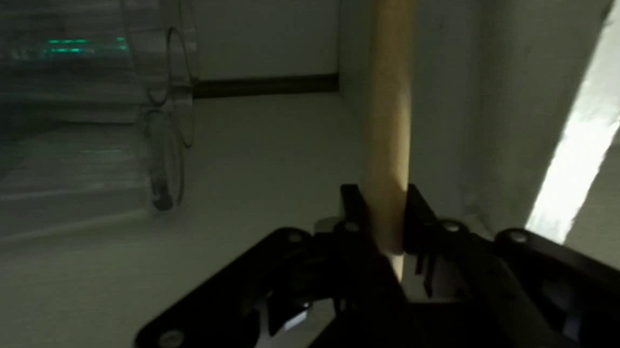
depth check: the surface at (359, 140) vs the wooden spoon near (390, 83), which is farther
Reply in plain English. The more distant is the surface at (359, 140).
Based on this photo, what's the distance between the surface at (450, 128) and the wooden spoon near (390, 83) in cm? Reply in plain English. Close to 6.3 centimetres.
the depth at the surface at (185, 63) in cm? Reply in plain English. The camera is 36.1 centimetres from the surface at (185, 63).
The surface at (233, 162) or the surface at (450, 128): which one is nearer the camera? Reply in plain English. The surface at (450, 128) is closer.
